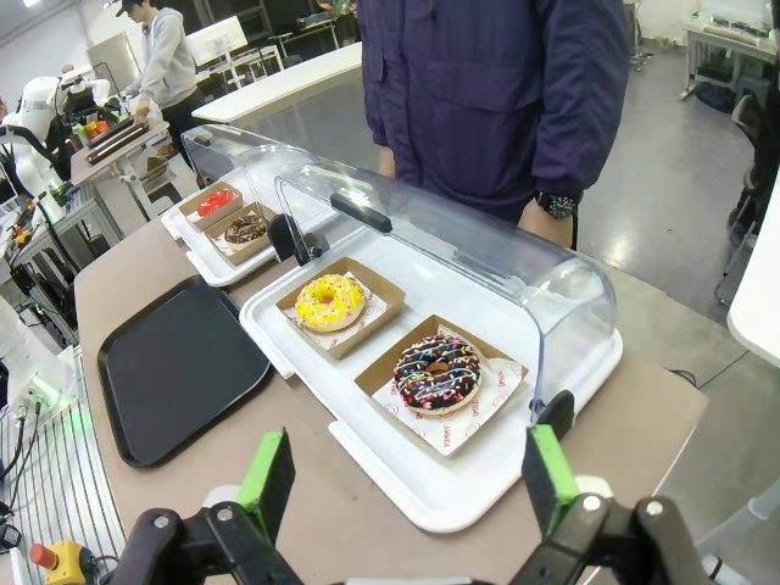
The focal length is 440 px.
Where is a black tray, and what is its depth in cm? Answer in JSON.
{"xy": [179, 365], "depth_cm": 62.2}
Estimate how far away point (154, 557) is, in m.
0.075
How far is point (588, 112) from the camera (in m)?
0.483
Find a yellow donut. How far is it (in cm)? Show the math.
Pixel: (329, 305)
Edge pixels: (300, 318), (361, 288)
Size in the image = √((361 - 300)² + (318 - 288)²) = 68 px
True size ≈ 8.8 cm
Depth = focal length · true size / size in the image = 440 · 8.8 / 68 = 56.9 cm
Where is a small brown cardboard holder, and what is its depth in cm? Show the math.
Pixel: (336, 344)
Edge pixels: (302, 335), (379, 275)
Size in the image = √((379 - 302)² + (335 - 275)²) = 98 px
True size ≈ 13.0 cm
Depth = focal length · true size / size in the image = 440 · 13.0 / 98 = 58.4 cm
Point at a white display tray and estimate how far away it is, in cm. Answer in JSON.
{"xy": [443, 494], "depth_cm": 39.1}
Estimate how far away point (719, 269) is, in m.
1.389
